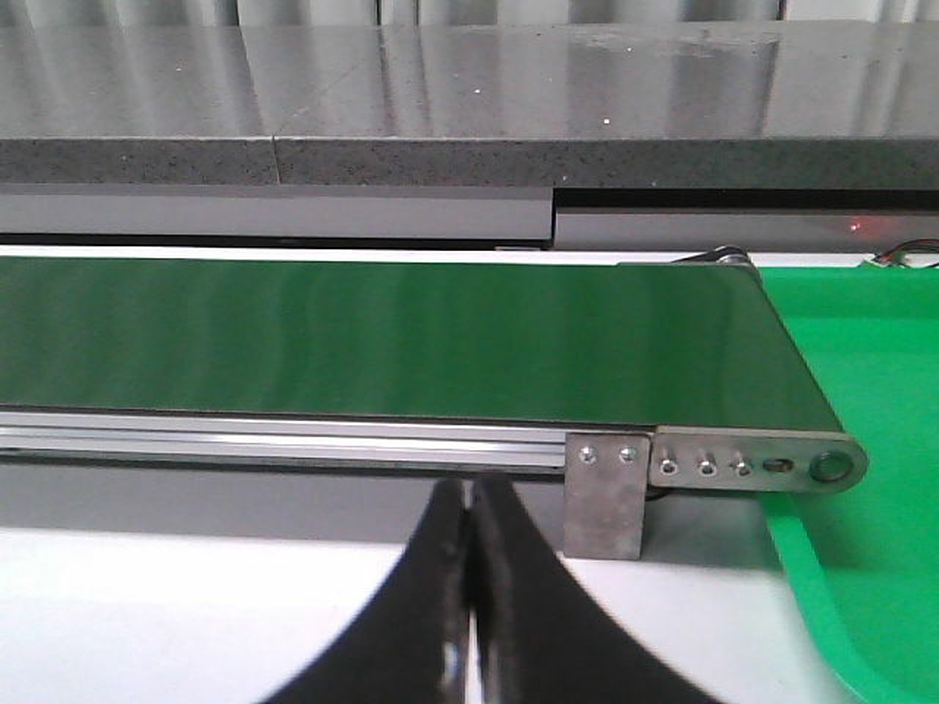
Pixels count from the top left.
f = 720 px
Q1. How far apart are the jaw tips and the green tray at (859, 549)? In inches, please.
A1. 10.7 inches.

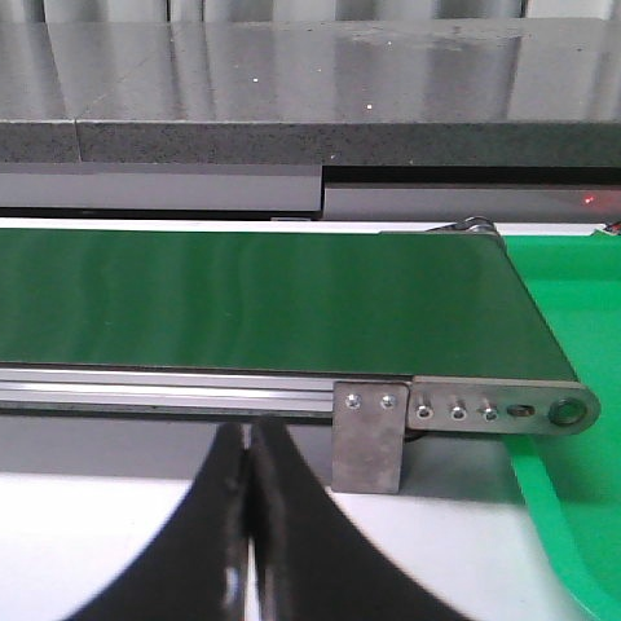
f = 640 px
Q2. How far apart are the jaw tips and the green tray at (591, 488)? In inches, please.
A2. 10.6 inches.

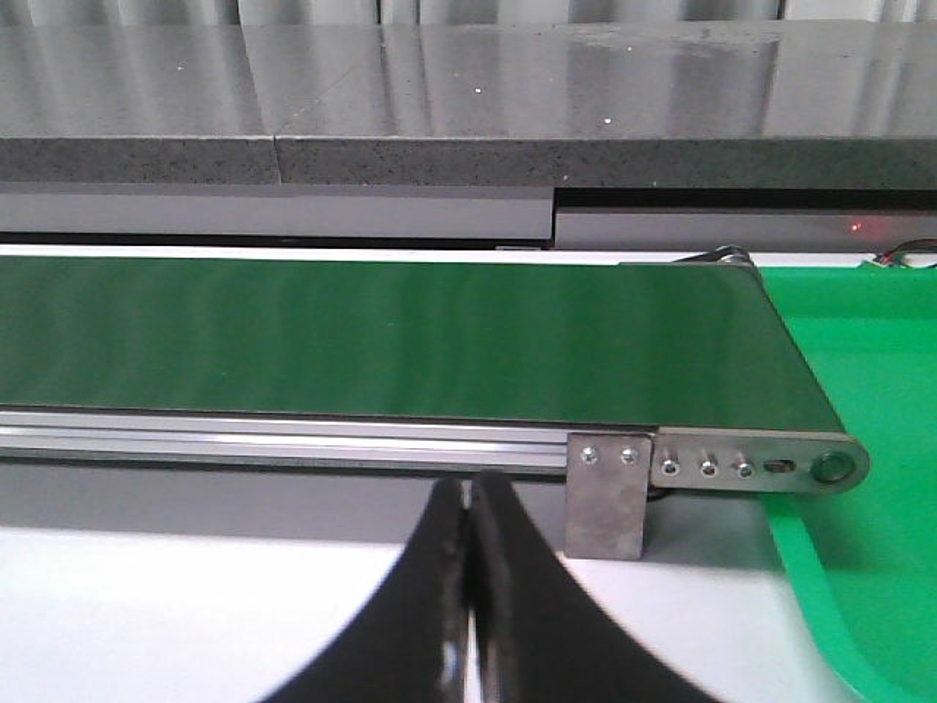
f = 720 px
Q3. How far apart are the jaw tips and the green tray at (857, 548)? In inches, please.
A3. 10.7 inches.

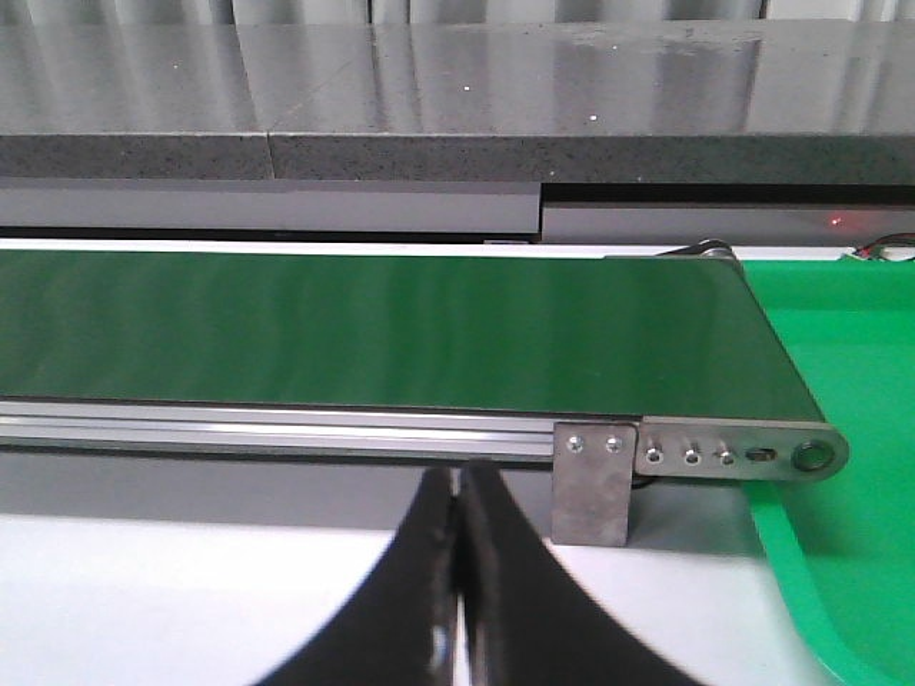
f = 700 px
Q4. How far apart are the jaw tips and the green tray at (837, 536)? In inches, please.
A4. 10.6 inches.

